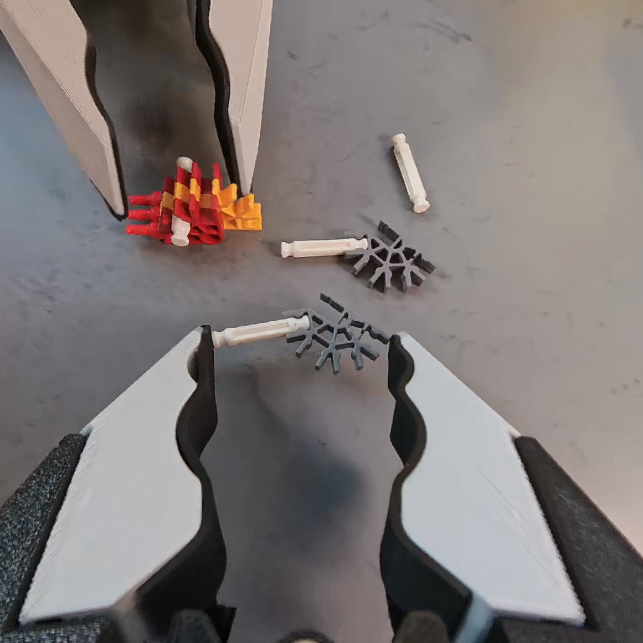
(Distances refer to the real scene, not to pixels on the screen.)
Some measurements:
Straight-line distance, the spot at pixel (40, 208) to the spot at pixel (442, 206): 0.16 meters.
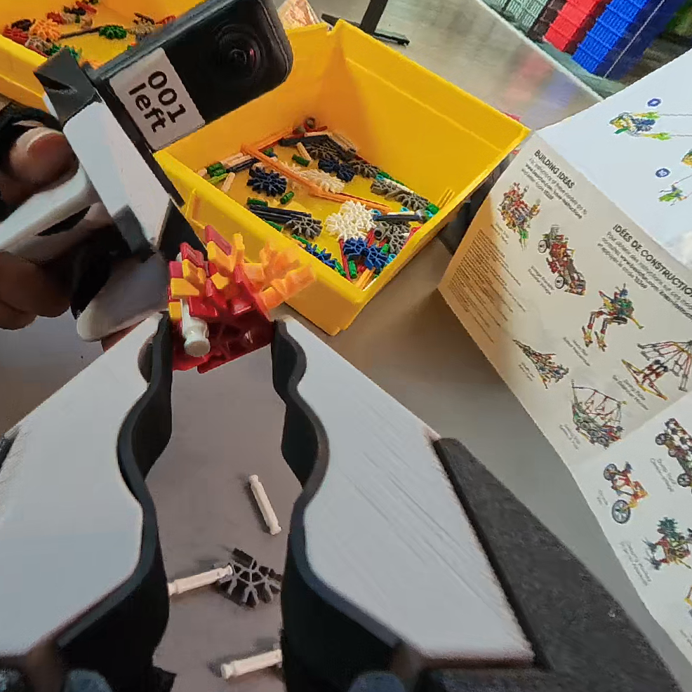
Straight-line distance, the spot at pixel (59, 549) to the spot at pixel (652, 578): 0.39 meters.
